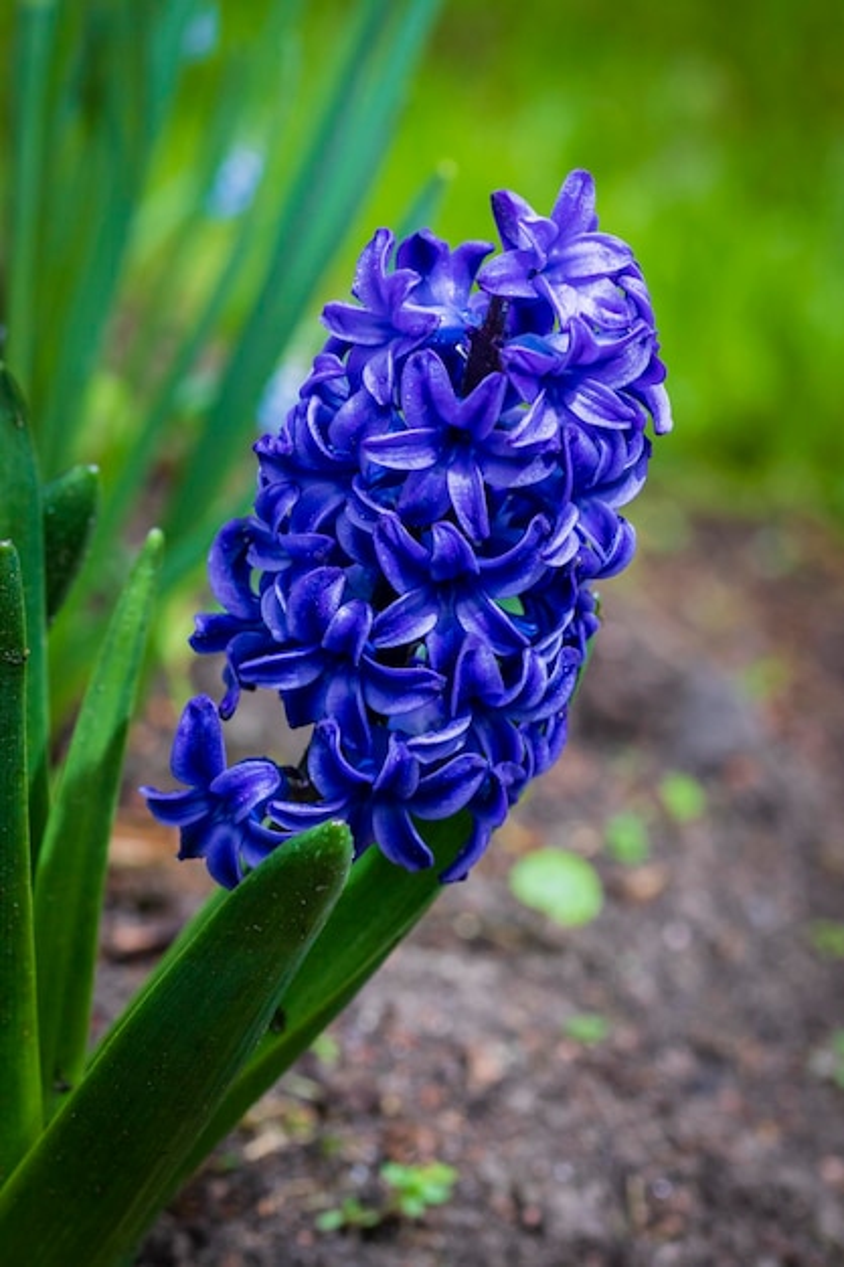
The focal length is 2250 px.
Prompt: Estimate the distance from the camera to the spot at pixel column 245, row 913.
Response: Approximately 35.4 cm.

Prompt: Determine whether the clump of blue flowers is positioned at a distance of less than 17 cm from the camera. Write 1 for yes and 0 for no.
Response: 0

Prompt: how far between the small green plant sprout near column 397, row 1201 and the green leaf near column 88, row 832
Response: It's about 14.0 cm.

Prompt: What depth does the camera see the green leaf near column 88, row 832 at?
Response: Roughly 41.4 cm.

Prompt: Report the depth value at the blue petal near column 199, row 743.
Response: Estimated at 36.8 cm.

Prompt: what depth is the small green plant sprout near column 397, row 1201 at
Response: It's about 50.5 cm away.

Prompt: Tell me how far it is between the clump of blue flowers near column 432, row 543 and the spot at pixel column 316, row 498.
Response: Close to 2.1 cm.

